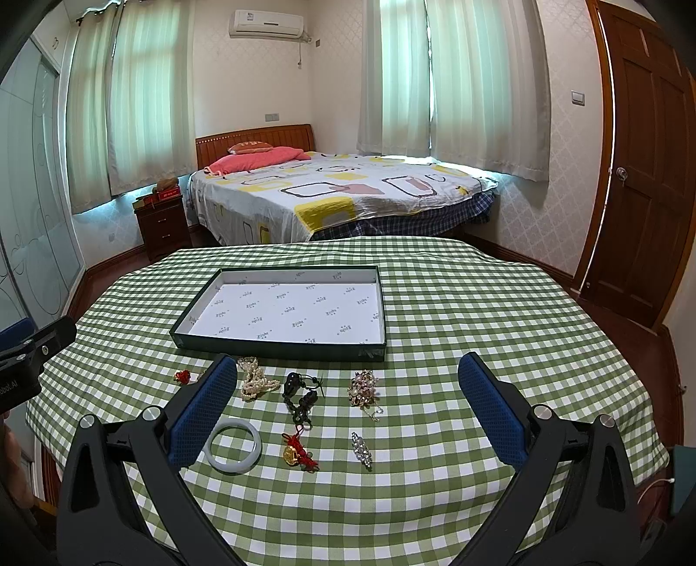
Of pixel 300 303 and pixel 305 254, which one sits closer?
pixel 300 303

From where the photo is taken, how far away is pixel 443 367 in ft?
1.096

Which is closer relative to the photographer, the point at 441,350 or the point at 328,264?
the point at 441,350

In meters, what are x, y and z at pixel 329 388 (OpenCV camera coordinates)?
(-0.023, 0.134, 0.315)

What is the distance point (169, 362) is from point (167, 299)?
21.0cm

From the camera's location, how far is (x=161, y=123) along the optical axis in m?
1.703

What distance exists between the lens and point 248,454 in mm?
230

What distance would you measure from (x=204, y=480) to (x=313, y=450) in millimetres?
128

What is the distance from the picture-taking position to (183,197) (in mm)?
2133

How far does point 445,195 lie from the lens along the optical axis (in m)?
1.241

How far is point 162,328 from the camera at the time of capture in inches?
16.08

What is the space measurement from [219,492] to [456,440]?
0.257 metres

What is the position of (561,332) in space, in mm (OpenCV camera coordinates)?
(382, 93, 362)

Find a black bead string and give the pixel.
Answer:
(300,399)

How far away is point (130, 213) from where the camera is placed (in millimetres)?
1867

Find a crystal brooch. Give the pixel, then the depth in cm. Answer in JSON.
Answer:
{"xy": [362, 449], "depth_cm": 24.1}

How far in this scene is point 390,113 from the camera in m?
1.844

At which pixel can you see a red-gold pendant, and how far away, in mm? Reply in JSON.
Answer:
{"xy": [298, 453], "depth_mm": 230}

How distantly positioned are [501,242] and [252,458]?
1938 mm

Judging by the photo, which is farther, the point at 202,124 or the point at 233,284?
the point at 202,124
